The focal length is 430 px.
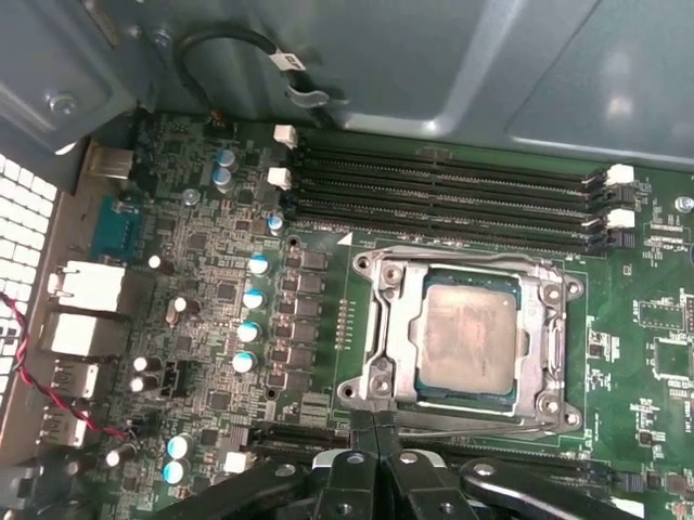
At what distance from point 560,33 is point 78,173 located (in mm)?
179

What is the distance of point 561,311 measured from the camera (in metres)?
0.18

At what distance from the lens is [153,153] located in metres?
0.20

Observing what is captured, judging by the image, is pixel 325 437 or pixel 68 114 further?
pixel 325 437

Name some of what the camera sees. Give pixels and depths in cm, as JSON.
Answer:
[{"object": "cpu cover", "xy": [396, 326], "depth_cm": 18.1}, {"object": "thin locking lever", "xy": [477, 430], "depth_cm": 17.6}]

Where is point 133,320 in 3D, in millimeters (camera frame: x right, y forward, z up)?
(-91, 185, -24)

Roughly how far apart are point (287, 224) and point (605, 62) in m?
0.13

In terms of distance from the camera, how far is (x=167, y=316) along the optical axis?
18.3cm

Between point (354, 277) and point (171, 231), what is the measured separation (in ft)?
0.28

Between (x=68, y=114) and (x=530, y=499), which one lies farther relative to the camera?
(x=68, y=114)

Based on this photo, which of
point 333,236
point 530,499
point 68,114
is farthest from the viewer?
point 333,236

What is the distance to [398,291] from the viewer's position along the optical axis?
18.6 centimetres

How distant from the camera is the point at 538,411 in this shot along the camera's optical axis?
0.17 meters

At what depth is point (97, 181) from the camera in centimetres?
17.6

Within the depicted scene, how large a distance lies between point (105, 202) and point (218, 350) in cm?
8.0

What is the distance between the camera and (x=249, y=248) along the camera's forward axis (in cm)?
19.3

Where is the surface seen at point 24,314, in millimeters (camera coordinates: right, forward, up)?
(-112, 149, -17)

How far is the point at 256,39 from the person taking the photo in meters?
0.15
